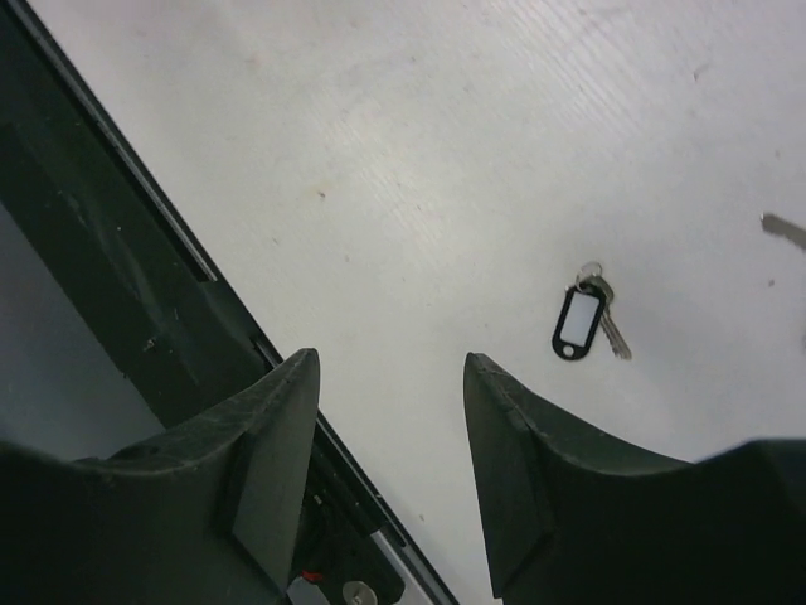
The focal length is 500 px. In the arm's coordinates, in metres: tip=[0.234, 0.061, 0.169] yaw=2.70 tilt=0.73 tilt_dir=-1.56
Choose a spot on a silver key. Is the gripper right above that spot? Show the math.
Silver key: at (620, 345)
Where the gripper would land: (493, 275)
Error right in the image ≈ 0.075 m
Error up in the image ≈ -0.035 m
Image right, in the arm's axes = (cos(yaw), sin(yaw)) = (cos(2.70), sin(2.70)) = (-0.904, 0.427)
Image up, in the arm's axes = (-sin(yaw), cos(yaw)) = (-0.427, -0.904)
Move = error right * image right + error up * image up = 0.075 * (-0.904, 0.427) + (-0.035) * (-0.427, -0.904) = (-0.053, 0.064) m
New position = tip + move = (0.234, 0.061) + (-0.053, 0.064) = (0.181, 0.125) m
Distance to move = sqrt((-0.053)^2 + 0.064^2) = 0.083 m
Lined up (within 0.02 m)? 0.083 >= 0.02, so no
